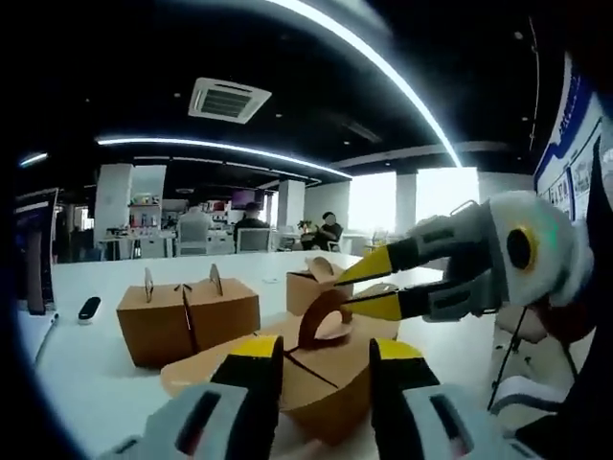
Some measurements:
1. Compute the depth of the brown paper box at (330, 388) in camera coordinates.
~10 centimeters
2. How far into the scene is the spot at pixel (202, 224), counting from the camera?
~238 centimeters
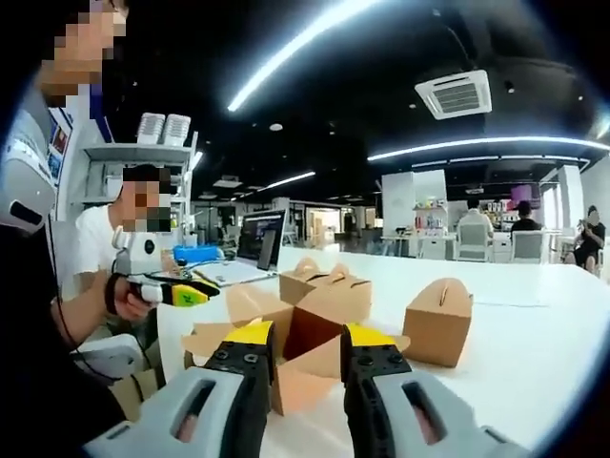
3. Compute the depth of the laptop at (258, 242) in camera coordinates.
~86 centimeters
4. How far into the scene is the open brown paper box at (307, 332), counting from the camera?
~25 centimeters
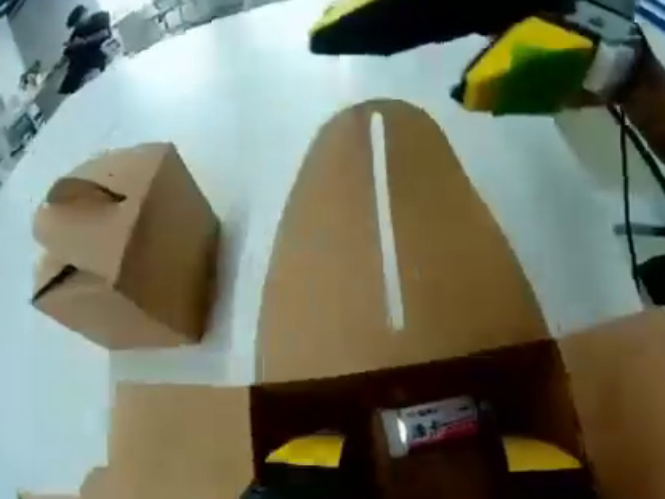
5. Compute the depth of the white tabletop at (247, 77) in camera coordinates.
~40 centimeters
6. How far into the scene is the spot at pixel (284, 172), counting from the camera?
~27 centimeters
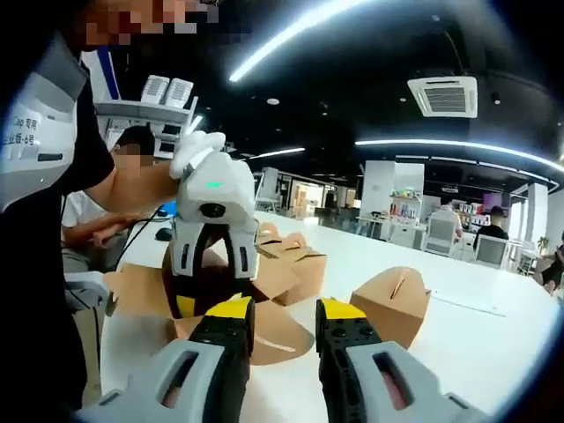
7. Compute the depth of the spot at pixel (316, 181) in camera coordinates.
~527 centimeters
8. How far into the scene is the spot at pixel (376, 315), counting from the camera?
~17 centimeters
